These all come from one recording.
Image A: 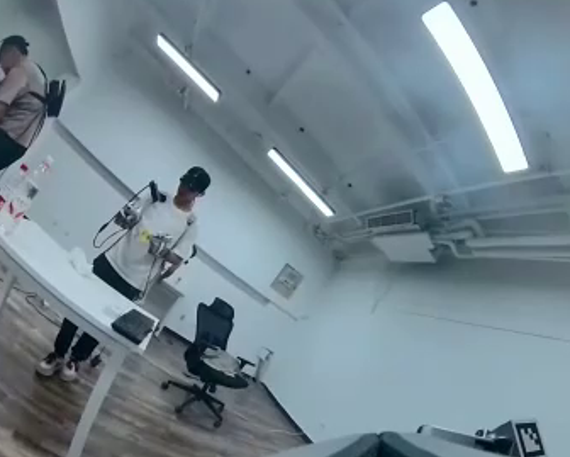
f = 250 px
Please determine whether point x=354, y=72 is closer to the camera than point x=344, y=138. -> Yes
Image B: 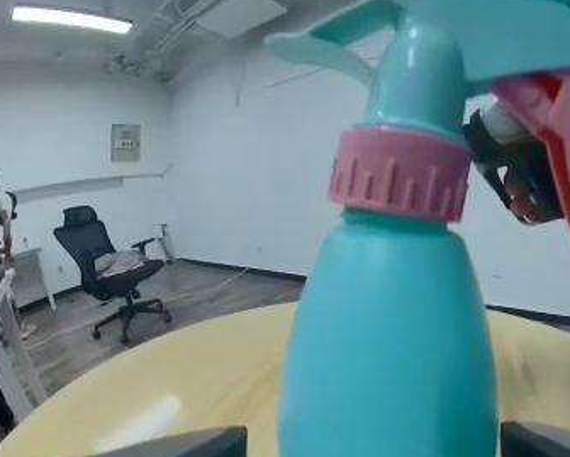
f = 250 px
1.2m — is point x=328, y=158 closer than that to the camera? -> No
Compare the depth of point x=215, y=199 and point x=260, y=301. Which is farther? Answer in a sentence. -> Between point x=215, y=199 and point x=260, y=301, the more distant from the lens is point x=215, y=199.
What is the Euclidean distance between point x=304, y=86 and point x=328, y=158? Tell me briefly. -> Measured point to point, point x=304, y=86 and point x=328, y=158 are 1.0m apart.
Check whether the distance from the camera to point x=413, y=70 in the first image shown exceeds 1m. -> Yes
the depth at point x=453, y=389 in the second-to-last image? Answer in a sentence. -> From where the picture was taken, point x=453, y=389 in the second-to-last image is about 1.9m away.
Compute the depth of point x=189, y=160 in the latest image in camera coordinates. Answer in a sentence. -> From where the picture was taken, point x=189, y=160 in the latest image is about 4.7m away.
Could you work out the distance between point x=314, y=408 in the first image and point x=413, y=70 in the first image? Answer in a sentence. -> Point x=413, y=70 in the first image lies at a distance from point x=314, y=408 in the first image of about 4.8m.
